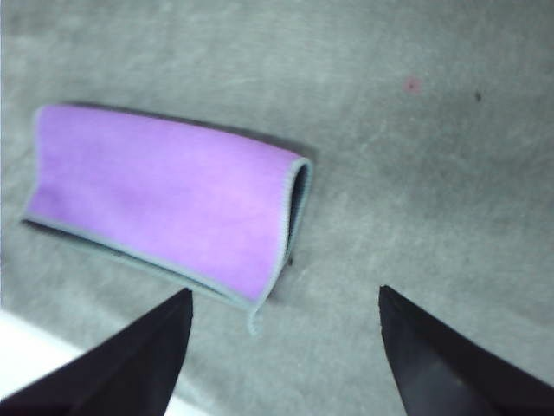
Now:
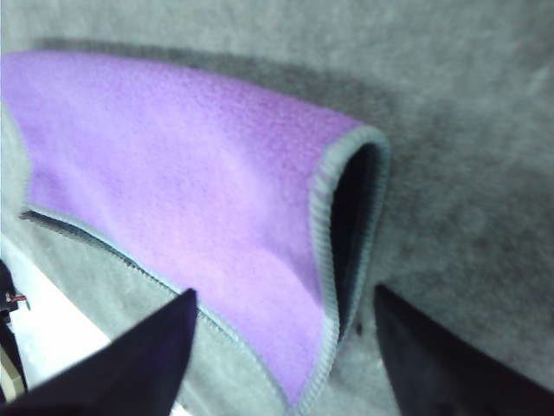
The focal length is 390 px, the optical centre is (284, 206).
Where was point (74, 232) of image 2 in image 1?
[65, 237]
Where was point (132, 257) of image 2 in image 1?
[125, 248]
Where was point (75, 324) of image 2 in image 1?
[12, 339]
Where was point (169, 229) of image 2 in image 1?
[170, 221]
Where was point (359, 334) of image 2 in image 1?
[290, 264]
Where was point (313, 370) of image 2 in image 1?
[269, 277]
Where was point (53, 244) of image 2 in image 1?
[12, 261]
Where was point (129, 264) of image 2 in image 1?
[120, 255]
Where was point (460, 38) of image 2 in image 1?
[337, 130]
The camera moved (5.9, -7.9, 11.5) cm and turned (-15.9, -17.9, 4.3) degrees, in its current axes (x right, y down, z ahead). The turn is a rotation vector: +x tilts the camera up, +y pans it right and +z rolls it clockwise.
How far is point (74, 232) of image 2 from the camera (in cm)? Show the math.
In image 1: (65, 237)
Lens distortion: small
With the camera's turn undone = (65, 237) rotated by (15.9, 17.9, -4.3) degrees = (203, 140)
Shift in x = 203 - 74 = 129 px
Pixels from centre = 203 - 284 = -81 px
Depth = (focal length * move right - pixels from centre * move ahead) / shift = (390 * 5.9 - (-81) * 11.5) / 129 = (2301 - (-931.5)) / 129 = 3232.5 / 129 = 25.1 cm
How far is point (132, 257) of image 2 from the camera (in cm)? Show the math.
In image 1: (125, 248)
Lens distortion: small
With the camera's turn undone = (125, 248) rotated by (15.9, 17.9, -4.3) degrees = (254, 146)
Shift in x = 254 - 132 = 122 px
Pixels from centre = 254 - 284 = -30 px
Depth = (focal length * move right - pixels from centre * move ahead) / shift = (390 * 5.9 - (-30) * 11.5) / 122 = (2301 - (-345)) / 122 = 2646 / 122 = 21.7 cm
